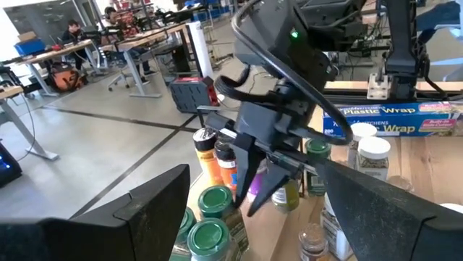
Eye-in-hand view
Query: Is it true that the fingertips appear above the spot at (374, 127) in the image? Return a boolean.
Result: false
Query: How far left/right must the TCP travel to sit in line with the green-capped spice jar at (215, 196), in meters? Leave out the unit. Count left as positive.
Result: 0.032
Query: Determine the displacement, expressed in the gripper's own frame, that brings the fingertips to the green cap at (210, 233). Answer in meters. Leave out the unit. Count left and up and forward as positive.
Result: (0.034, -0.128, 0.098)
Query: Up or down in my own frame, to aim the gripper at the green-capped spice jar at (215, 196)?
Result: down
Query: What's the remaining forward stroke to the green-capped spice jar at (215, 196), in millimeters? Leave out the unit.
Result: 148
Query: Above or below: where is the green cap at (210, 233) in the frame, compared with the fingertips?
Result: below
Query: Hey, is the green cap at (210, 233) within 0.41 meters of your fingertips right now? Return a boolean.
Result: true
